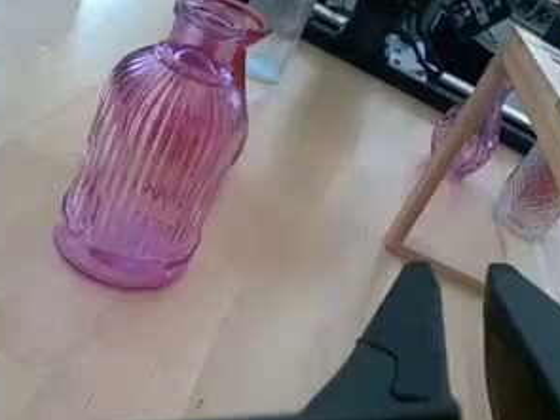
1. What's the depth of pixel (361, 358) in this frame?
0.073 m
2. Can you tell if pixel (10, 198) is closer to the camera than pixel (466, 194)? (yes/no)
yes
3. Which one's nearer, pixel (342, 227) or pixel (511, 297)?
pixel (511, 297)
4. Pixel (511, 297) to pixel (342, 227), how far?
0.324 m
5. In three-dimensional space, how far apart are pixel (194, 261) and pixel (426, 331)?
0.257 m
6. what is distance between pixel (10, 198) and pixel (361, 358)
0.273 m
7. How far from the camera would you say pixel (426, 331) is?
0.078 m
